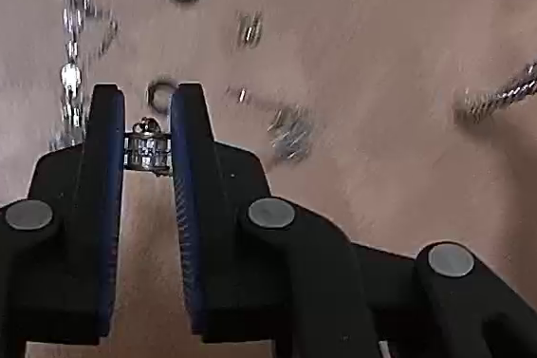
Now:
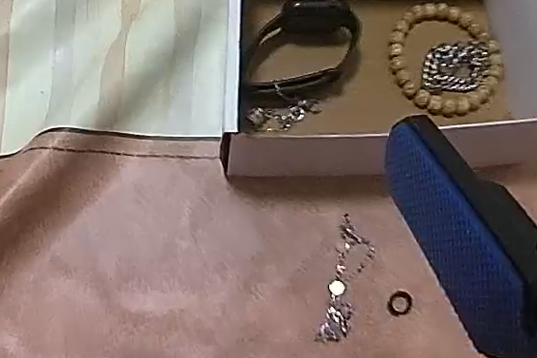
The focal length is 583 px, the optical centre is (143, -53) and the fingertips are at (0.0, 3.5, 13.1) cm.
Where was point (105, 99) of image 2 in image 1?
out of view
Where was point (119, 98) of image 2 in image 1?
out of view
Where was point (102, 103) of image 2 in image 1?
out of view
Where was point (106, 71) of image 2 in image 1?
out of view
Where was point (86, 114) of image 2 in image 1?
out of view
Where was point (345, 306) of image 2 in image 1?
[84, 101]
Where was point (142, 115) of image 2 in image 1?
out of view
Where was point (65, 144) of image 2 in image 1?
out of view
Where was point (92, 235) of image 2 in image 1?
out of view
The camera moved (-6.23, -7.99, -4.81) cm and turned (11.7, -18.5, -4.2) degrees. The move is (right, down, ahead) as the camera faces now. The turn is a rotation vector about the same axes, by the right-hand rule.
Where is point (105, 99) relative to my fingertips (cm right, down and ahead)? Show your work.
Same point in image 1: out of view, so can't triangulate
Depth by eye ≈ 30.7 cm
Right of the camera ≈ -2.0 cm
Down from the camera ≈ 8.2 cm
From the fingertips = (right, down, depth) - fingertips = (-2.0, 8.2, 30.7) - (0.0, 3.5, 13.1) = (-2.0, 4.7, 17.6) cm
Is that point where the fingertips would close? no
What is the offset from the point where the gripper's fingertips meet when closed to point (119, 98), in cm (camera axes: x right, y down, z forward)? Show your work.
Same point in image 1: out of view, so can't triangulate
Depth by eye ≈ 31.0 cm
Right of the camera ≈ -1.3 cm
Down from the camera ≈ 8.2 cm
From the fingertips = (right, down, depth) - fingertips = (-1.3, 8.2, 31.0) - (0.0, 3.5, 13.1) = (-1.3, 4.7, 17.9) cm
Is that point where the fingertips would close? no
